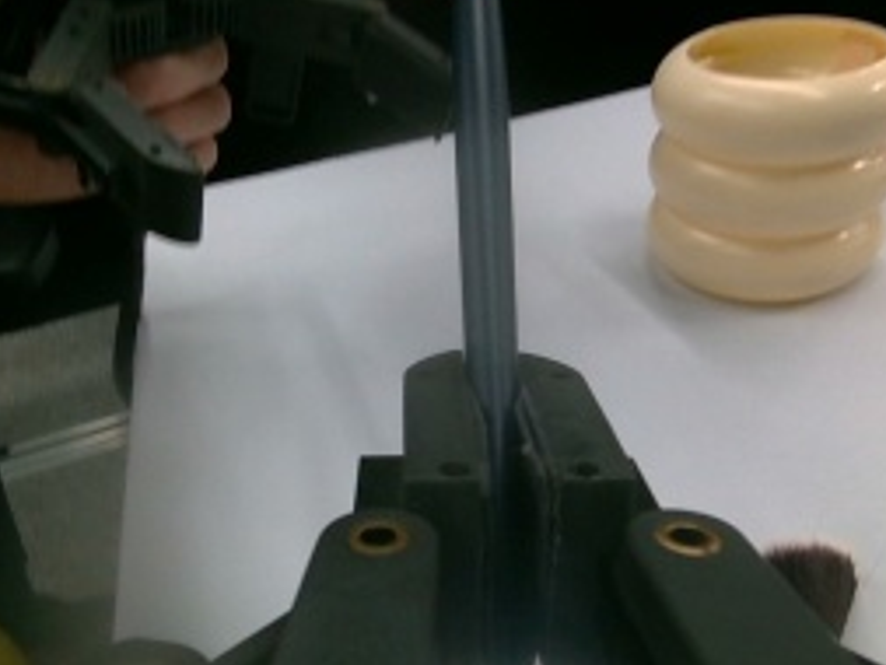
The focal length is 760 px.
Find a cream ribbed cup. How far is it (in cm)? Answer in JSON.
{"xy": [782, 89], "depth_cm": 28.2}
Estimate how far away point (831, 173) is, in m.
0.295
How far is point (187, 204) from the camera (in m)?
0.173
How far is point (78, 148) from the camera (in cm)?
18.2
